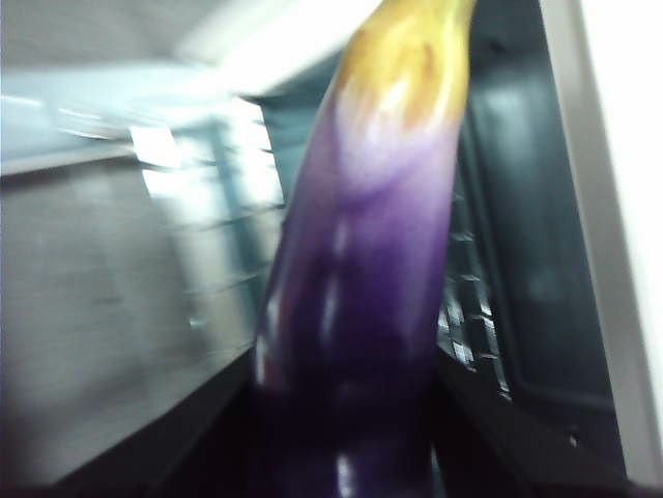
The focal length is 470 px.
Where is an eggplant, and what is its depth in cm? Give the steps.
Position in the image: (344, 353)
Opposite edges: (281, 240), (444, 255)
Apparent size = sqrt((444 - 281)**2 + (255 - 240)**2) = 164 px
Actual size ~ 3.1 cm
Distance from the camera = focal length * actual size / apparent size = 470 * 3.1 / 164 = 8.9 cm
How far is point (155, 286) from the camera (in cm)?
22.9
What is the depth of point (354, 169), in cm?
8.4
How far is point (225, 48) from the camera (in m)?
0.204
